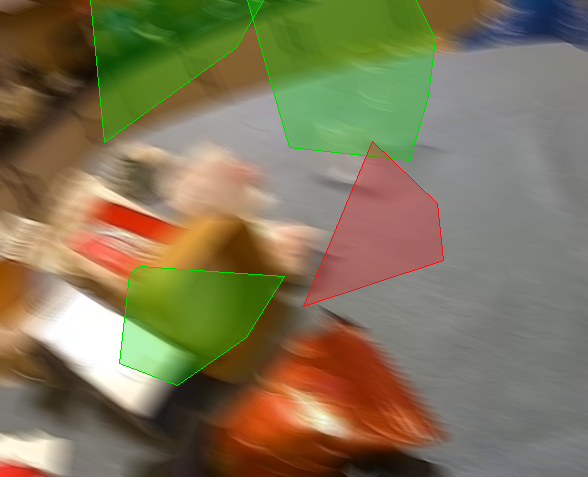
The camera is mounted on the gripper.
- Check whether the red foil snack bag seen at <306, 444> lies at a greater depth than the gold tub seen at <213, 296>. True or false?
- false
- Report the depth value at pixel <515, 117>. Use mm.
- approximately 327 millimetres
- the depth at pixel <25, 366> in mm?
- approximately 227 millimetres
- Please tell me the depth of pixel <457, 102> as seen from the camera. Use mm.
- approximately 380 millimetres
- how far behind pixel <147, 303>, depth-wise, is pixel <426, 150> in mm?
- approximately 140 millimetres
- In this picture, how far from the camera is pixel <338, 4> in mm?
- approximately 1410 millimetres
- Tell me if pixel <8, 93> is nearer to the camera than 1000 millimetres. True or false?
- false
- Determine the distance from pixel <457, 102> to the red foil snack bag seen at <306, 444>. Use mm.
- approximately 371 millimetres
